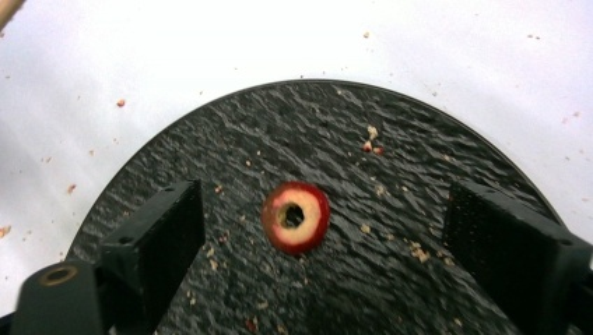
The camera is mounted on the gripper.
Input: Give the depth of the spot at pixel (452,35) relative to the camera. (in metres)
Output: It's roughly 0.162 metres from the lens.
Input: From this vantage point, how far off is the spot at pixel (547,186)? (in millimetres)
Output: About 137 millimetres from the camera.
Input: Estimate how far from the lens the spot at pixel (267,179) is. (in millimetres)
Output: Approximately 141 millimetres.
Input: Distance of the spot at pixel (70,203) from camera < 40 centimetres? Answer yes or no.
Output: Yes
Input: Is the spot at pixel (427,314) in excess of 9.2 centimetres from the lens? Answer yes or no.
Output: Yes
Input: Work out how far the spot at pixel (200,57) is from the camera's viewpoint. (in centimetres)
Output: 17.7 centimetres from the camera.
